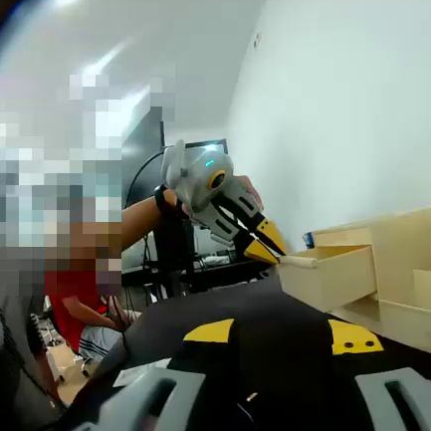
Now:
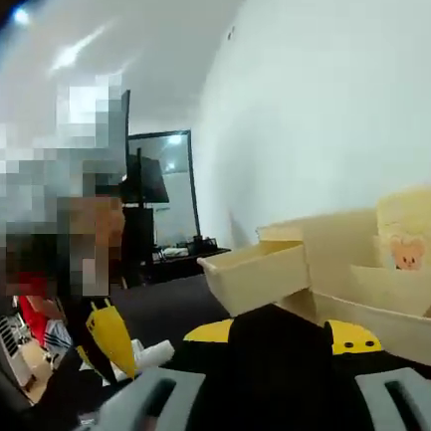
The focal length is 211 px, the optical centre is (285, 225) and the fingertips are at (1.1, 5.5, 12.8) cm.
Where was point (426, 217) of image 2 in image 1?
out of view
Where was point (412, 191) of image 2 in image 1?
out of view
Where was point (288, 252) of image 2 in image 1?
[355, 253]
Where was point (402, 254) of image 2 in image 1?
out of view
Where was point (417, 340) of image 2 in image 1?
out of view
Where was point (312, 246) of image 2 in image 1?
[377, 248]
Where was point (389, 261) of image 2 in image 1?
out of view
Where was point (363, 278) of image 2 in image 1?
[429, 282]
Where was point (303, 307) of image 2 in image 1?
[360, 315]
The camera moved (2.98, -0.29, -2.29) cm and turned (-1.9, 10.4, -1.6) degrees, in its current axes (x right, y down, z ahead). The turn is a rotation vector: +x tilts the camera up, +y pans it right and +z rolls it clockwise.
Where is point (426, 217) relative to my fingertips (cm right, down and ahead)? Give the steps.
Same point in image 1: out of view, so can't triangulate
Estimated depth ≈ 20.1 cm
Right of the camera ≈ 16.1 cm
Down from the camera ≈ -0.9 cm
Offset = (right, down, depth) − fingertips = (16.1, -0.9, 20.1) − (1.1, 5.5, 12.8) = (15.0, -6.4, 7.3) cm
If I closed now, would that point be between the fingertips? no
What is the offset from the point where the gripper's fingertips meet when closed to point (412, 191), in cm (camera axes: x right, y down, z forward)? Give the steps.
Same point in image 1: out of view, so can't triangulate
Estimated depth ≈ 21.7 cm
Right of the camera ≈ 15.3 cm
Down from the camera ≈ -4.1 cm
Offset = (right, down, depth) − fingertips = (15.3, -4.1, 21.7) − (1.1, 5.5, 12.8) = (14.2, -9.6, 8.9) cm
If I closed now, would that point be between the fingertips? no
